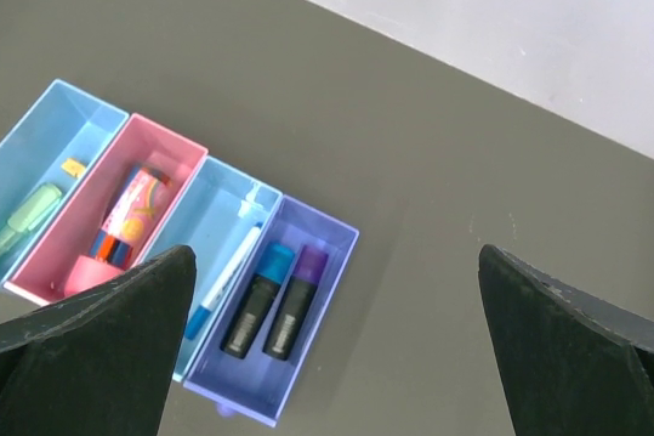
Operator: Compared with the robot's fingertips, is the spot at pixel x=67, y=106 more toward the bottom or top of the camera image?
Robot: Top.
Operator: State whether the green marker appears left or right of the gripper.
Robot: Left.
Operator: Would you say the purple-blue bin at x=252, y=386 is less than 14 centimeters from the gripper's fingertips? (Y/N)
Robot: N
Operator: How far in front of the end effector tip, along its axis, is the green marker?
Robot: 18.0 centimeters.
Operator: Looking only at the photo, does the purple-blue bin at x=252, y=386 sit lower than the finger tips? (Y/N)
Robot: Y.
